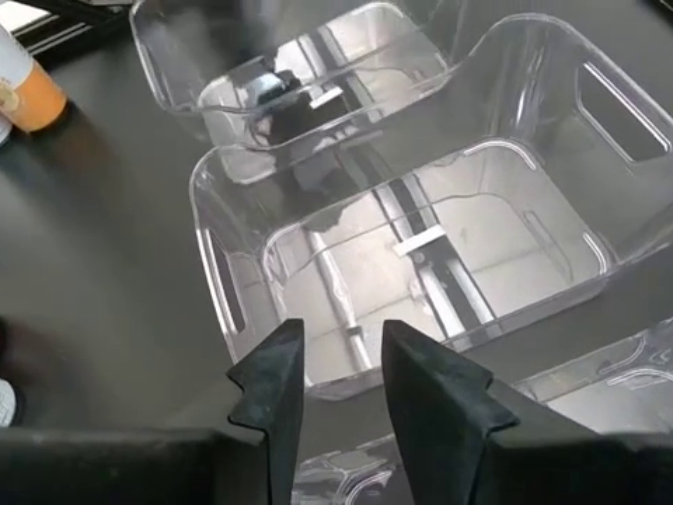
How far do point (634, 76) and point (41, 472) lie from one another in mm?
481

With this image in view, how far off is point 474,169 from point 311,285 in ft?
0.526

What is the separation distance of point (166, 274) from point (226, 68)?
0.786 ft

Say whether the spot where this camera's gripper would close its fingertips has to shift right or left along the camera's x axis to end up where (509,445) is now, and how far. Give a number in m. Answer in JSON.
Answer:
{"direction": "right", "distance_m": 0.018}

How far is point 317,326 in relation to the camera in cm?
34.4

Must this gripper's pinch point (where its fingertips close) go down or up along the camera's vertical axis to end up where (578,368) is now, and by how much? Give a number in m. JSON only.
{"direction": "down", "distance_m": 0.054}

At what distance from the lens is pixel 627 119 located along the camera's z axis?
26.7cm

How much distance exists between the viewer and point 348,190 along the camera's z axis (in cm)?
38.8

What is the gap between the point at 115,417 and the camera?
13.38 inches

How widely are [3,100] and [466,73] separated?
455mm

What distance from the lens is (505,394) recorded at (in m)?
0.071

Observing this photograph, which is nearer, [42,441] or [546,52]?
[42,441]

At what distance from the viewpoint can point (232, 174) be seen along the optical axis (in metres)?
0.316

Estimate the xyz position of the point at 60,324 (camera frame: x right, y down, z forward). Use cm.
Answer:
(-24.3, 6.4, 38.4)

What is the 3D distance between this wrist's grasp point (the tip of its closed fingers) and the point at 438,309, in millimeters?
236

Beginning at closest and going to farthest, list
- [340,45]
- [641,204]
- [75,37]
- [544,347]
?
[641,204]
[544,347]
[340,45]
[75,37]

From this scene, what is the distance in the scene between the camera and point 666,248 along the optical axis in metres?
0.328

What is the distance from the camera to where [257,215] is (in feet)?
1.198

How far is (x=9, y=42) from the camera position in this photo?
1.403 feet

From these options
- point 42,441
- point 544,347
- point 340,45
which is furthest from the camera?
point 340,45

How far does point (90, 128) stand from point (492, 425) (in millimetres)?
539

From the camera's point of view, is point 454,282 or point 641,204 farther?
point 454,282

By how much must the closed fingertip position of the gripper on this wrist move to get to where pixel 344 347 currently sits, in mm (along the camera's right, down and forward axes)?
(3, 49, 224)

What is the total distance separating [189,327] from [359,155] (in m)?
0.204

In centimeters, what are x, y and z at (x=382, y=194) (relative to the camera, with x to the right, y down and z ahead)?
(3.7, -4.8, 38.2)

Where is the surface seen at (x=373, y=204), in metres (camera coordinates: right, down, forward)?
(0.030, -0.040, 0.379)

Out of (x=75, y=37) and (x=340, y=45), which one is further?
(x=75, y=37)
